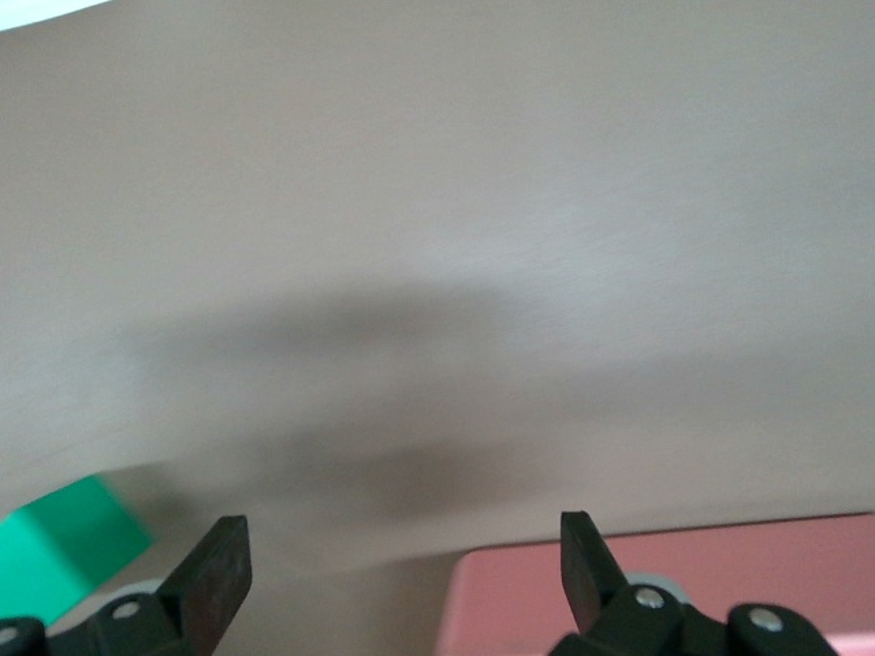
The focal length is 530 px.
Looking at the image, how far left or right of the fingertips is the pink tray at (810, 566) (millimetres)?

right: 165 mm

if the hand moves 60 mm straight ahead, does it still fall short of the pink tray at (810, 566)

no

